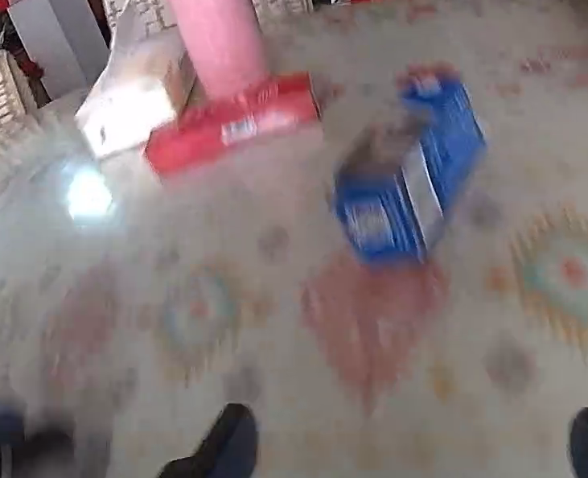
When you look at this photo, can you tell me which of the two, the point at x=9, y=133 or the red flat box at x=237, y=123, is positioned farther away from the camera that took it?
point at x=9, y=133
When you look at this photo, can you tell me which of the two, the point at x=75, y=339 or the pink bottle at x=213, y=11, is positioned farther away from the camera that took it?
pink bottle at x=213, y=11
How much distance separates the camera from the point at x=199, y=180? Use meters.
0.351
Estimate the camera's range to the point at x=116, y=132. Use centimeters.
43.0
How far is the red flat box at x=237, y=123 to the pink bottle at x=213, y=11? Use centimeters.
11.0
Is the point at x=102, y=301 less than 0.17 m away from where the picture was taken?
no
